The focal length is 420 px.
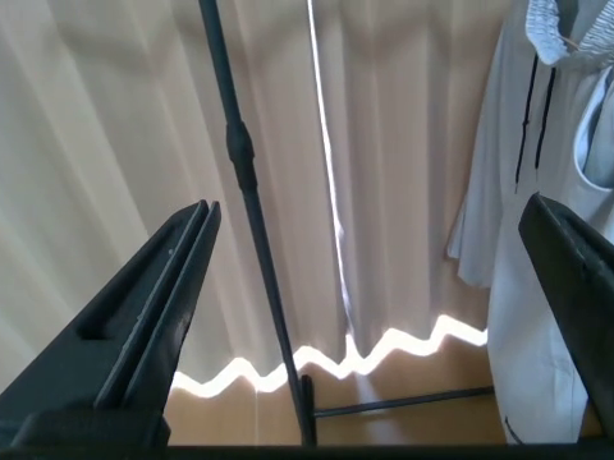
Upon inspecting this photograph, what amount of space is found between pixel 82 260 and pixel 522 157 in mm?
927

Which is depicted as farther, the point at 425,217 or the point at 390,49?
the point at 425,217

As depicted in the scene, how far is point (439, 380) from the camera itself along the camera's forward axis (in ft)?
3.716

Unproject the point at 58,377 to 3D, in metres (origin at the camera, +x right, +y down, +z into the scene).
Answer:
(-0.055, 0.033, 0.097)

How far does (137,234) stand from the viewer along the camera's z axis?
0.921 m

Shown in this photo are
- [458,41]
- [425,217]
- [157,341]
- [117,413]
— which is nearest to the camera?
[117,413]

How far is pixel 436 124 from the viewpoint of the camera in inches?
31.52

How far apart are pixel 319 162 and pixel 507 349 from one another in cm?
49.7

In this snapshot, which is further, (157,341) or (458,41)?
(458,41)

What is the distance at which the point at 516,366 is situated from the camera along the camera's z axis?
27.26 inches

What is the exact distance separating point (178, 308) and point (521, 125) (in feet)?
1.996

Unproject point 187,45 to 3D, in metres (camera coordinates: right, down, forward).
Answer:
(-0.185, -0.291, 0.670)

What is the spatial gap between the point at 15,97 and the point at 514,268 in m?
0.896

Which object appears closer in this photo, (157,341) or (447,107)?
(157,341)

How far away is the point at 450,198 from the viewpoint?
0.928 meters

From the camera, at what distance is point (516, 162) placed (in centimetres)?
61.6

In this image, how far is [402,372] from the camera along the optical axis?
1.177 meters

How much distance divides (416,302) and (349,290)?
200 millimetres

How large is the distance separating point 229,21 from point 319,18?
0.151 meters

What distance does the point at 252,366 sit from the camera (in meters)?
1.288

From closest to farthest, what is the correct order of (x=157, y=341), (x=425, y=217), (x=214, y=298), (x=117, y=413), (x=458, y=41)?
(x=117, y=413) → (x=157, y=341) → (x=458, y=41) → (x=425, y=217) → (x=214, y=298)

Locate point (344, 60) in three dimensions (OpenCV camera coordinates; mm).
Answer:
(67, -287, 701)

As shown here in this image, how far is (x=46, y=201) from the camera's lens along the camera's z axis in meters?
0.875
